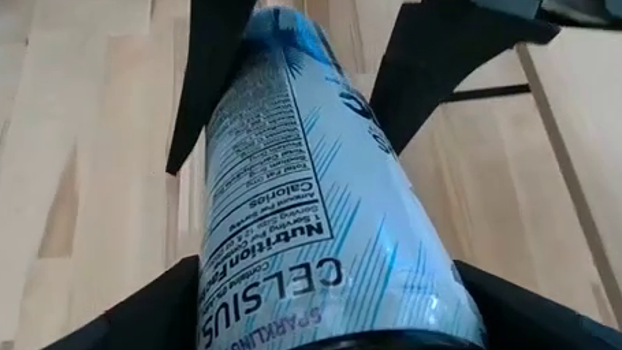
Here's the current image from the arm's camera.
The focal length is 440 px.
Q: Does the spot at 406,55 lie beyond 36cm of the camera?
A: No
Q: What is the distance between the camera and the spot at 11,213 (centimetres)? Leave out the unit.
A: 39.7
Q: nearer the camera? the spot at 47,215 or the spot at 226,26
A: spot at 226,26
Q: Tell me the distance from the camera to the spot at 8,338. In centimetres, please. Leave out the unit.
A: 34.9
